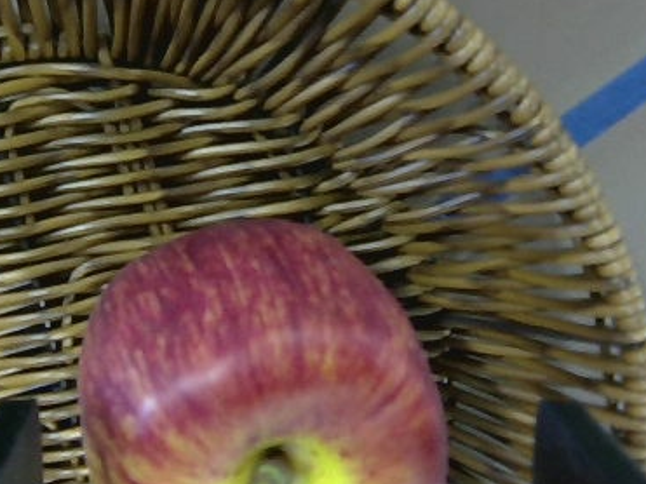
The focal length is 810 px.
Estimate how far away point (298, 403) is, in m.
0.131
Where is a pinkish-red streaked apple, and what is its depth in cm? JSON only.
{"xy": [258, 422], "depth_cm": 13.1}
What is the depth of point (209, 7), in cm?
16.9
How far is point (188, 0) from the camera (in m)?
0.167
